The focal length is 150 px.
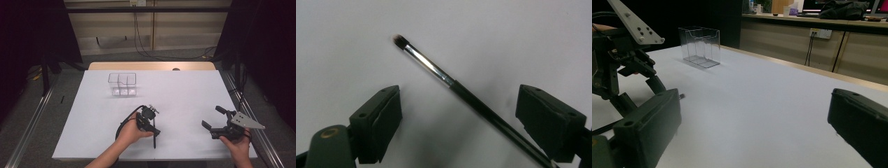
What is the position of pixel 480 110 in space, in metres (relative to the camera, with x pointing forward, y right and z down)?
(0.110, 0.026, 0.019)

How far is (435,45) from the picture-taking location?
0.375 ft

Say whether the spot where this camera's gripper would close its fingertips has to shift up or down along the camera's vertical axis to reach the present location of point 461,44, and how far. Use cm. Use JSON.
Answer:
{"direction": "up", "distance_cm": 3.8}

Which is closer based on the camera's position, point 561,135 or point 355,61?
point 561,135

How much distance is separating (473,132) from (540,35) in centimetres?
10.0

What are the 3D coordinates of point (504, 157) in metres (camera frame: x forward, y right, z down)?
(0.110, 0.044, 0.054)

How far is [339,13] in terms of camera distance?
108 mm

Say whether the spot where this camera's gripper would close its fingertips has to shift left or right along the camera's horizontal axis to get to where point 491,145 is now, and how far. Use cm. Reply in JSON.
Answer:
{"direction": "right", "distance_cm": 2.5}

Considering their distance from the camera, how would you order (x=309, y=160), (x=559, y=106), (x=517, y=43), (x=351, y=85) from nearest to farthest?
(x=309, y=160)
(x=559, y=106)
(x=351, y=85)
(x=517, y=43)

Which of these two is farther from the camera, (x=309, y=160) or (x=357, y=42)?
(x=357, y=42)

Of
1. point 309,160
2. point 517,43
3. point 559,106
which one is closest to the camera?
point 309,160

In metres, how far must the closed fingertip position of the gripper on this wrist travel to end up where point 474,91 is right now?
0.013

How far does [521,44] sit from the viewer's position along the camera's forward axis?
0.124 metres

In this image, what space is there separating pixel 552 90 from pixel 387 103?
126 millimetres

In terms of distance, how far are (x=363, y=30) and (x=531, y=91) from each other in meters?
0.117

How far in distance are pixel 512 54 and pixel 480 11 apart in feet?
0.143

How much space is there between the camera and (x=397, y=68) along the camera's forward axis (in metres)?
0.108

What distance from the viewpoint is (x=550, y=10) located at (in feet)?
0.437

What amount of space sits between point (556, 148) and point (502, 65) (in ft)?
0.227

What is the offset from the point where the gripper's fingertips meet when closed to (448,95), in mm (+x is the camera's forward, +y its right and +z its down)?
(-3, -6, 1)

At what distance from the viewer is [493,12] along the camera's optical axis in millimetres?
125

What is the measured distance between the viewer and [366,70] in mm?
105

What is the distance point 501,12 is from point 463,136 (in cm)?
10.5

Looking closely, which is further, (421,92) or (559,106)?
(421,92)

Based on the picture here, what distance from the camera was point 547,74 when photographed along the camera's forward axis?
124 mm

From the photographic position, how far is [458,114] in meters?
0.110

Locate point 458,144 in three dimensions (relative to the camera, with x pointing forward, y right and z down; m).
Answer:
(0.107, 0.010, 0.043)
